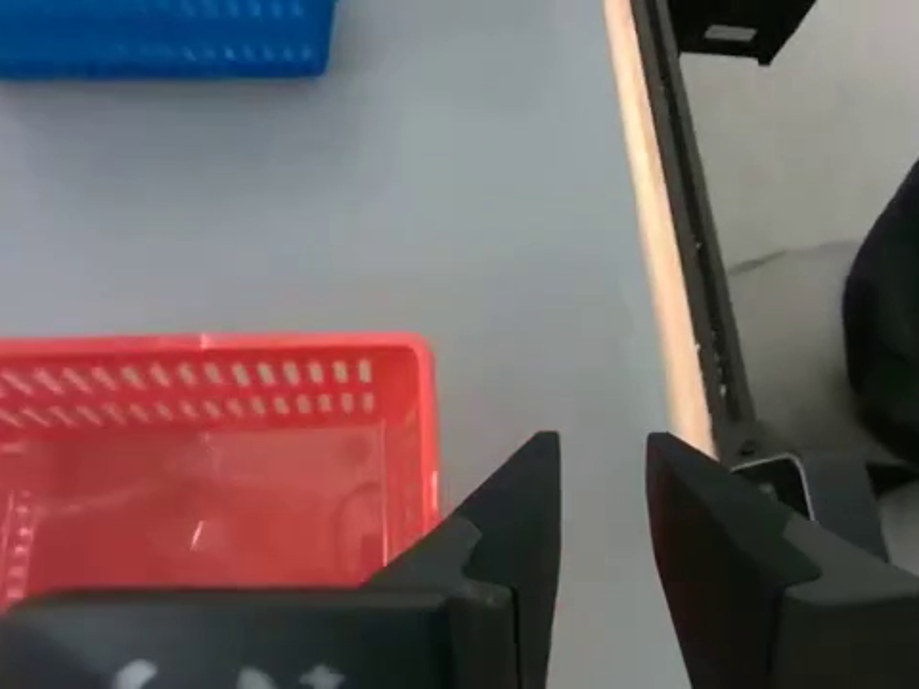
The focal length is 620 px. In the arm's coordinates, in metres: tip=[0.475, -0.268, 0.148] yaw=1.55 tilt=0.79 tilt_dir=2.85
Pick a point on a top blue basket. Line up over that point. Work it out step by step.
Top blue basket: pixel (14, 39)
Where the gripper would land: (491, 538)
Offset right in the image ≈ -0.173 m
Offset up in the image ≈ 0.153 m
Image right, in the arm's axes = (cos(yaw), sin(yaw)) = (cos(1.55), sin(1.55)) = (0.021, 1.000)
Image up, in the arm's axes = (-sin(yaw), cos(yaw)) = (-1.000, 0.021)
Move = offset right × image right + offset up × image up = -0.173 × (0.021, 1.000) + 0.153 × (-1.000, 0.021) = (-0.157, -0.170) m
New position = tip + move = (0.475, -0.268) + (-0.157, -0.170) = (0.318, -0.438) m
Distance to move = √((-0.157)² + (-0.170)²) = 0.231 m
Lined up to begin with (within 0.02 m)? 0.231 ≥ 0.02, so no
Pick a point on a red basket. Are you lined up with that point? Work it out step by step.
Red basket: pixel (205, 460)
Where the gripper would land: (491, 538)
Offset right in the image ≈ -0.095 m
Offset up in the image ≈ 0.022 m
Image right, in the arm's axes = (cos(yaw), sin(yaw)) = (cos(1.55), sin(1.55)) = (0.021, 1.000)
Image up, in the arm's axes = (-sin(yaw), cos(yaw)) = (-1.000, 0.021)
Move = offset right × image right + offset up × image up = -0.095 × (0.021, 1.000) + 0.022 × (-1.000, 0.021) = (-0.024, -0.095) m
New position = tip + move = (0.475, -0.268) + (-0.024, -0.095) = (0.451, -0.363) m
Distance to move = √((-0.024)² + (-0.095)²) = 0.098 m
Lined up (within 0.02 m)? 0.098 ≥ 0.02, so no
